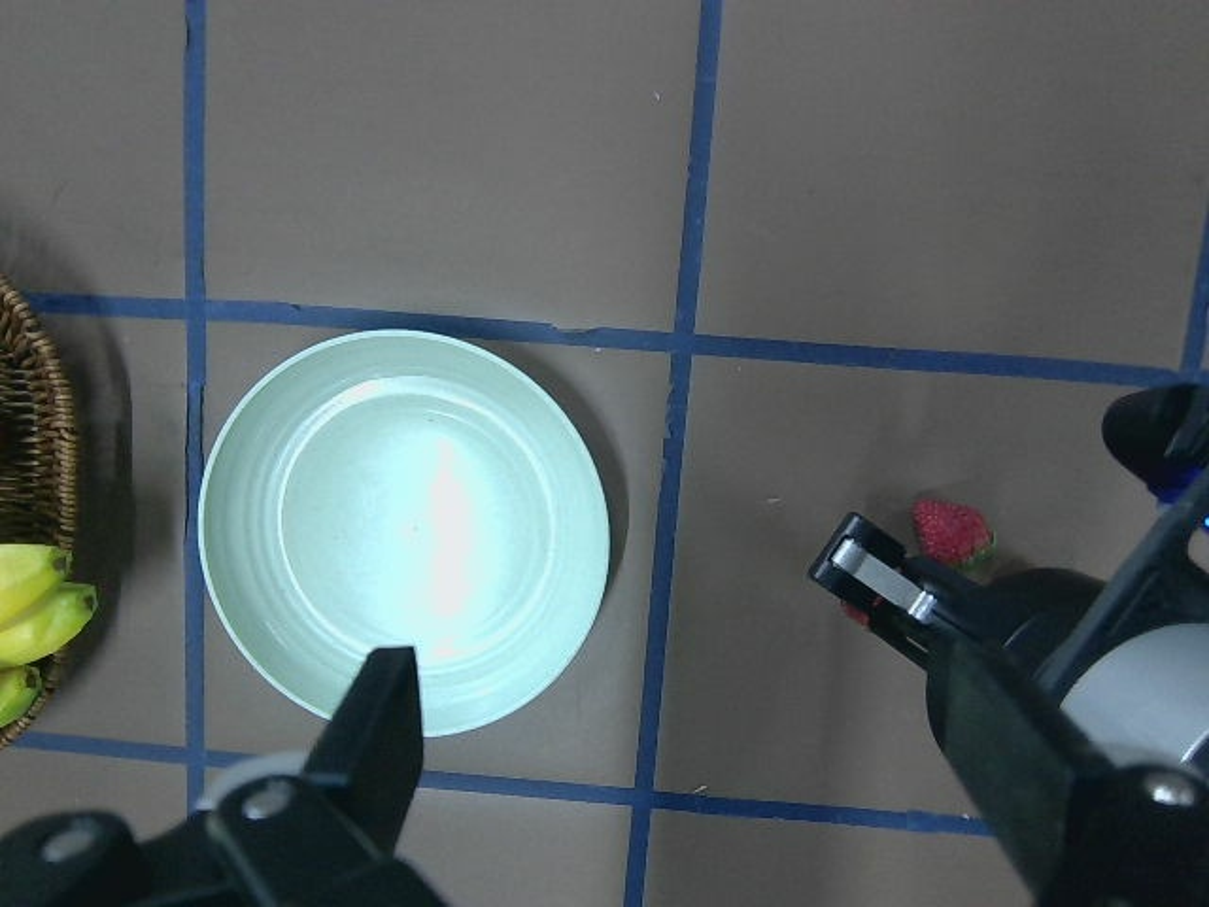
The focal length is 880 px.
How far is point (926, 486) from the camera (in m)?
0.43
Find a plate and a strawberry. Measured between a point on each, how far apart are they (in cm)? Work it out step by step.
Plate: at (401, 492), depth ≈ 43.3 cm
Strawberry: at (954, 537), depth ≈ 40.4 cm
Difference across the image ≈ 26.1 cm
Depth difference = 43.3 − 40.4 = 2.9 cm
Total distance = √(difference across the image² + depth difference²) = √(26.1² + 2.9²) = 26.3 cm
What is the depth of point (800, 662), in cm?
44.5
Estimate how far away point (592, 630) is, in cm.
44.7
